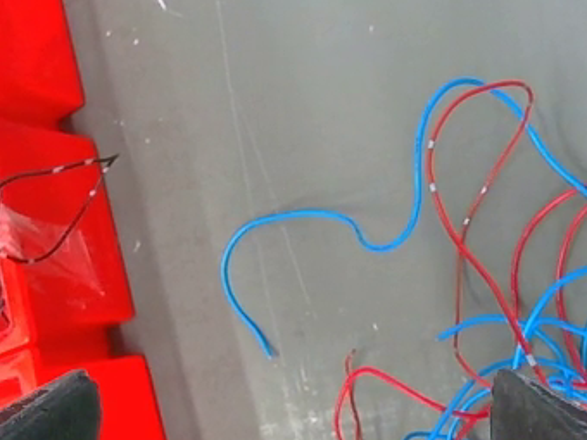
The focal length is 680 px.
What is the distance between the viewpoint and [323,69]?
0.309 m

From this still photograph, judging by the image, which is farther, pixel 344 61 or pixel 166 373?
pixel 166 373

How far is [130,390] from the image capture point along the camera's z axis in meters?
0.333

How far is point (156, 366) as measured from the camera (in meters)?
0.347

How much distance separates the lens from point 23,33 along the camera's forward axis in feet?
1.178

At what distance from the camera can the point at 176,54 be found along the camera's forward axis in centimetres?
35.3

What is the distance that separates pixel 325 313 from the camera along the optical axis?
0.300 meters

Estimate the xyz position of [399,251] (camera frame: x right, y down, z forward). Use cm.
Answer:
(4.5, 1.3, 28.4)

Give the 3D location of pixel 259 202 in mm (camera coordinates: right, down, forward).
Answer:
(-16, -8, 322)

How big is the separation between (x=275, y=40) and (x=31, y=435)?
0.812 ft

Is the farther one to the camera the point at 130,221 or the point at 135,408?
the point at 130,221

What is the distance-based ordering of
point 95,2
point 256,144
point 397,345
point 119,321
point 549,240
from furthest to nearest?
point 95,2 → point 119,321 → point 256,144 → point 397,345 → point 549,240

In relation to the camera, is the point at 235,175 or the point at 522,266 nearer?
the point at 522,266

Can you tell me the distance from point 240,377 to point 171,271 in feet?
0.217

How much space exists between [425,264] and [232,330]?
102 millimetres

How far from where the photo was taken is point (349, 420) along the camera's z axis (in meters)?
0.290

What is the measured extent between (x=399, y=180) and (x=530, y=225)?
0.058m

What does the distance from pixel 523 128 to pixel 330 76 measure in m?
0.089

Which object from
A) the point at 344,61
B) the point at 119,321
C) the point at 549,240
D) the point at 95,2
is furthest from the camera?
the point at 95,2

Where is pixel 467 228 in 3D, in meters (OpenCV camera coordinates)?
(0.070, 0.004, 0.271)

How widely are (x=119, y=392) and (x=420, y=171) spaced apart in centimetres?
17.8

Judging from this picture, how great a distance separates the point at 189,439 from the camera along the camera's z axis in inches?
13.11

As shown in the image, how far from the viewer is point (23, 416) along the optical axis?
0.109 metres
